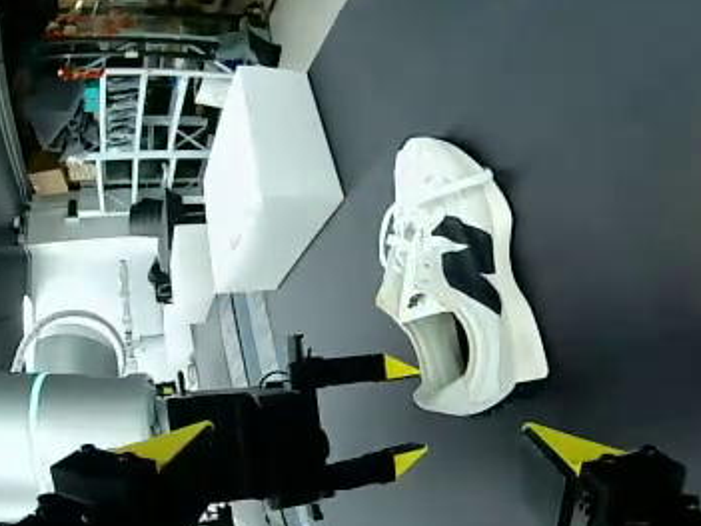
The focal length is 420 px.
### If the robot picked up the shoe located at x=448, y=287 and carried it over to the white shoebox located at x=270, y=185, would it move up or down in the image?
Up

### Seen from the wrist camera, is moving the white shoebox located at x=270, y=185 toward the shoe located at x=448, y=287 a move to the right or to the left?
Right

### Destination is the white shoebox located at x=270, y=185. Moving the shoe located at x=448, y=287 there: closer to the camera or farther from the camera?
Farther

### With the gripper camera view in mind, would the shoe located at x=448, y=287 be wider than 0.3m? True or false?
False

